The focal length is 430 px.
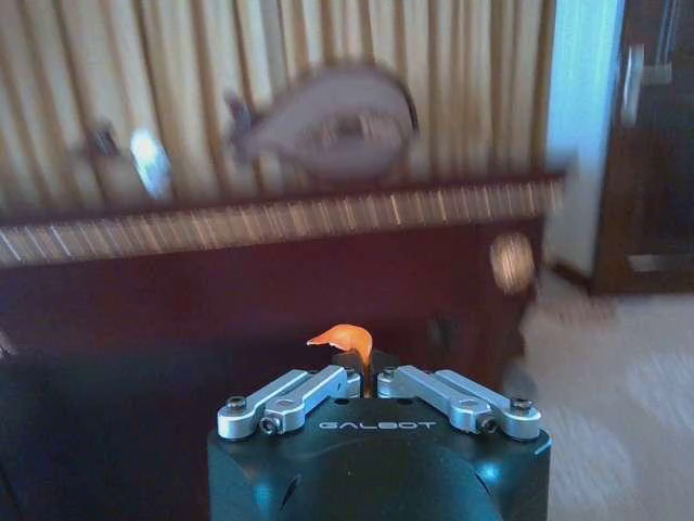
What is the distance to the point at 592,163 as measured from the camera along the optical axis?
1801 mm

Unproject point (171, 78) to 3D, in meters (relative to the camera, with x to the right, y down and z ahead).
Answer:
(-0.912, -0.986, 2.250)

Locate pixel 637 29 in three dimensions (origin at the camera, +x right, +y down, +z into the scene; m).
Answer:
(1.065, -0.844, 1.523)

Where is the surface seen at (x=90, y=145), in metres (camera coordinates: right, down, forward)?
(-1.075, -0.500, 1.794)

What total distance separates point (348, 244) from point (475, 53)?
7.894 feet

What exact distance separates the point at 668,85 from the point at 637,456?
52.62 inches

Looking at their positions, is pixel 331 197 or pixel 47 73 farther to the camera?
pixel 47 73

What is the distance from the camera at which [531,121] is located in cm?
253.0

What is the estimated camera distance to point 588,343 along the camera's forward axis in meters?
1.57

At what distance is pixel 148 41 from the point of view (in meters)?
2.17

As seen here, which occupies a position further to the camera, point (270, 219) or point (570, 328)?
point (570, 328)

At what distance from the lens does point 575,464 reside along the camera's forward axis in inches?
41.98

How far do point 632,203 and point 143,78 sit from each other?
2387 mm

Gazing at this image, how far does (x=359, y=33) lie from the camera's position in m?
2.29

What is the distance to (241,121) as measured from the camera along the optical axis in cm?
186.4

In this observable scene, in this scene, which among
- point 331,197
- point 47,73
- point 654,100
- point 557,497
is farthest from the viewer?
point 47,73

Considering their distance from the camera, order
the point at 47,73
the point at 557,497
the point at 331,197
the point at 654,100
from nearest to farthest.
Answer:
the point at 331,197, the point at 557,497, the point at 654,100, the point at 47,73

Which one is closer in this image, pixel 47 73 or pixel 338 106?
pixel 338 106

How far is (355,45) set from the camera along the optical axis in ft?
7.57

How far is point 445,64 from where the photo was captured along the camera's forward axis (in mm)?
2384

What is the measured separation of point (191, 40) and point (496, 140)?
70.32 inches

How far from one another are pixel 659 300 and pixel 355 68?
166.0 cm

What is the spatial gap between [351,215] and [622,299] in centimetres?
193.4
